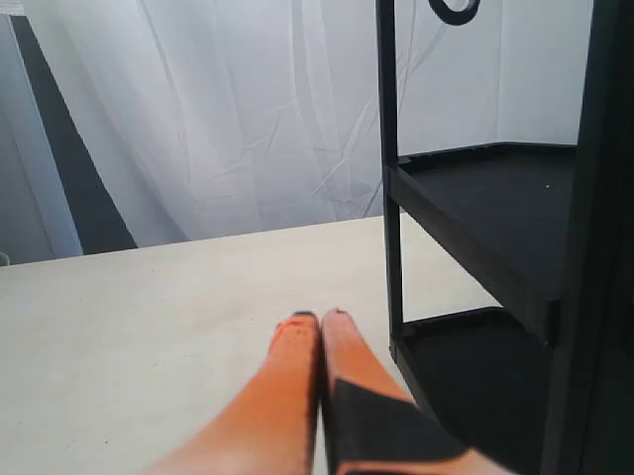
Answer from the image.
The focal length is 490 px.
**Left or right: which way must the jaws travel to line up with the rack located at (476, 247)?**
right

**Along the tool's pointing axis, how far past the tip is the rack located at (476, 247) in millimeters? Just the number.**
112

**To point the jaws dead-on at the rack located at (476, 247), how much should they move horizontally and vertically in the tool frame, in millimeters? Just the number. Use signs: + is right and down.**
75, 25

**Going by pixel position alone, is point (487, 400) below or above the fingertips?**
below

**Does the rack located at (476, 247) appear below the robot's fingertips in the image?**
no

